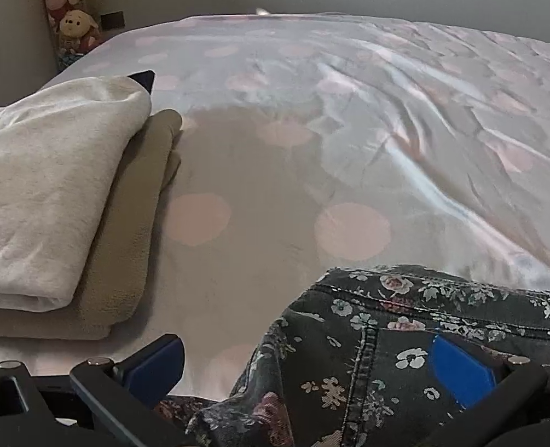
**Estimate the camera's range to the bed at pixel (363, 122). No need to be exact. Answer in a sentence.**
I'd estimate 52 centimetres.

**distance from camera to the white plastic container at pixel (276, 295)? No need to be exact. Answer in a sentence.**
There isn't a white plastic container in this view.

